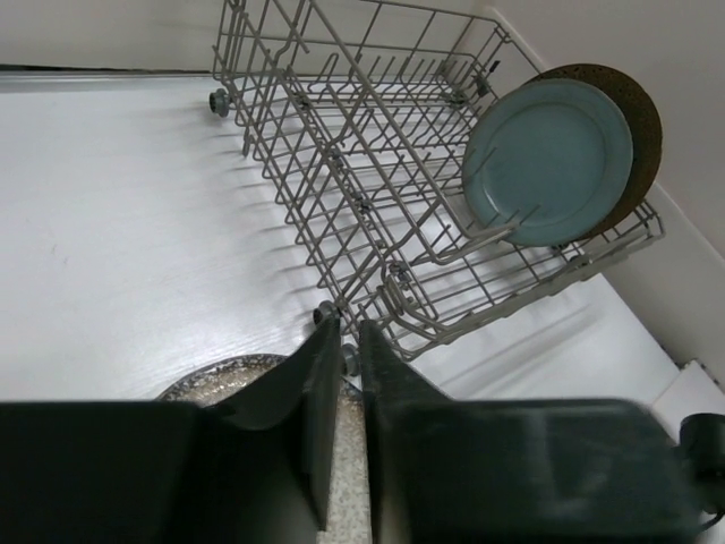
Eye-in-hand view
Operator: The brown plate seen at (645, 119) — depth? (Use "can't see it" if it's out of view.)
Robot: 0.534 m
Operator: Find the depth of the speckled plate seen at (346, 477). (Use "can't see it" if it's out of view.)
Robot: 0.408 m
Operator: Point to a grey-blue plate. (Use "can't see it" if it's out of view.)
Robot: (549, 159)
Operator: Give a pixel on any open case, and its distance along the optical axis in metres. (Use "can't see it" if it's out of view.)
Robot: can't see it
